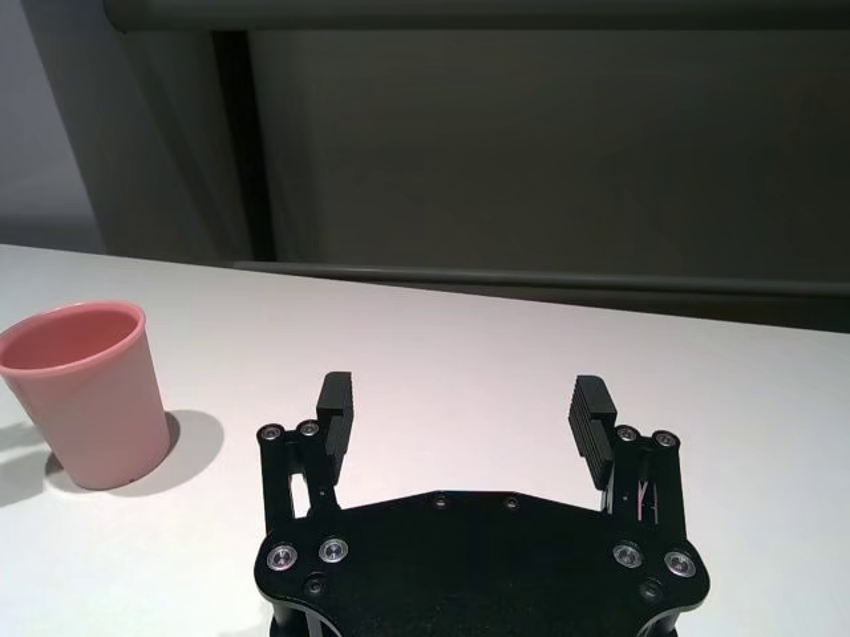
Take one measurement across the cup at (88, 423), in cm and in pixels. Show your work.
Real size ~ 9.8 cm
Endpoints: (64, 307), (103, 489)
Size in pixels = sqrt((103 - 64)**2 + (489 - 307)**2) = 186 px
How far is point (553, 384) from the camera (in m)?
0.358
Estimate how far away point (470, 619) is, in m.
0.093
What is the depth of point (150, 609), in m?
0.222
